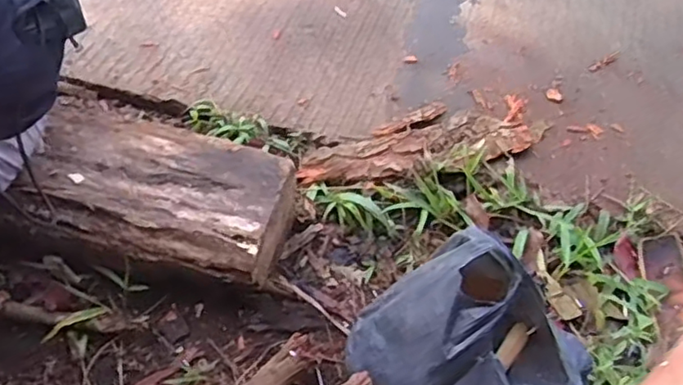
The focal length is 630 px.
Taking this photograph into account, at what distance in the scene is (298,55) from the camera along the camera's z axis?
4.057 feet

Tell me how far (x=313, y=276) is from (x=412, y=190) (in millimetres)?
219

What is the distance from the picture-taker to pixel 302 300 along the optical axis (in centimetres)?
94.8

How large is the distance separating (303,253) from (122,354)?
308mm

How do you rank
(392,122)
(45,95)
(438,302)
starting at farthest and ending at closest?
(392,122) → (45,95) → (438,302)

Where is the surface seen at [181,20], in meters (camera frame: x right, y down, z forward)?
(-0.331, -0.358, 1.314)

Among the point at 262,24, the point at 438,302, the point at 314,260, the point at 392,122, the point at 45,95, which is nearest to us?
the point at 438,302

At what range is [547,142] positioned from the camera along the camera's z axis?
1.140 metres

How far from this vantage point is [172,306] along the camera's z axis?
0.958 m

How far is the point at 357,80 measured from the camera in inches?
47.56

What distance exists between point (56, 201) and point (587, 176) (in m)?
0.847

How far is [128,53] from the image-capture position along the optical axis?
1249 mm

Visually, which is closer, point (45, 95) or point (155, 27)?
point (45, 95)

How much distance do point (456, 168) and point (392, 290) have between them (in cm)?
30.4

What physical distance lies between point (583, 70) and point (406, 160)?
453mm

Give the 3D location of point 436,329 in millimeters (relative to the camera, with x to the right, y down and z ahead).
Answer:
(111, 159, 729)

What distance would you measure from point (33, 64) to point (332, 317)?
535mm

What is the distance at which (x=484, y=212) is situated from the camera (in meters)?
1.030

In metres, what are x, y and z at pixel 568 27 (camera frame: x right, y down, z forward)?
(0.484, -0.352, 1.304)

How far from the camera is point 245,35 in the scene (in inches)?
50.13

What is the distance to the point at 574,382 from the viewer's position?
2.350 feet

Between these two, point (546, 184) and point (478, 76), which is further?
point (478, 76)

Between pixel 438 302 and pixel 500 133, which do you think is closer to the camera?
pixel 438 302
